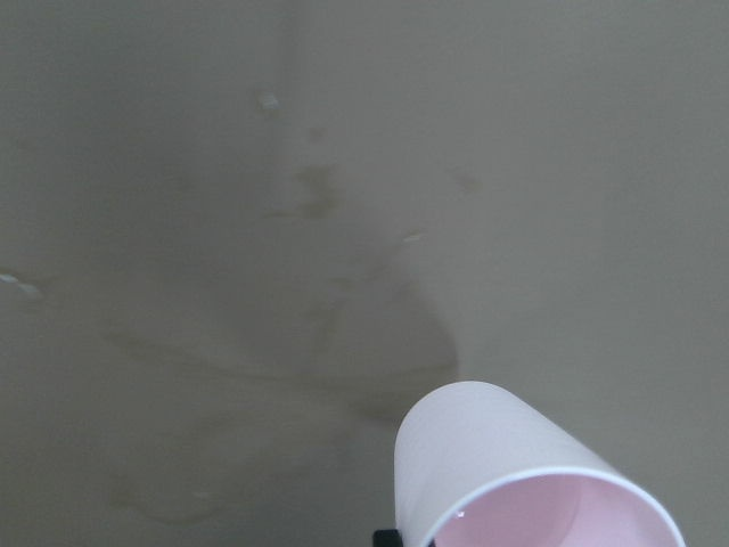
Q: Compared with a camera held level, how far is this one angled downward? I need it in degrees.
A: 81 degrees.
